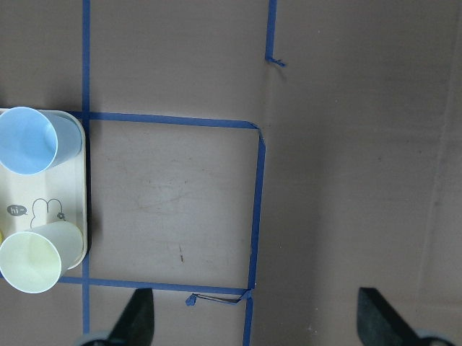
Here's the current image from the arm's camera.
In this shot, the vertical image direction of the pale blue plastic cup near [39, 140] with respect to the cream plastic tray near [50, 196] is up.
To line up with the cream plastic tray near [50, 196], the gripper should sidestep left.
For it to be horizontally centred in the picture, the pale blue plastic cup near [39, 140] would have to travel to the right.
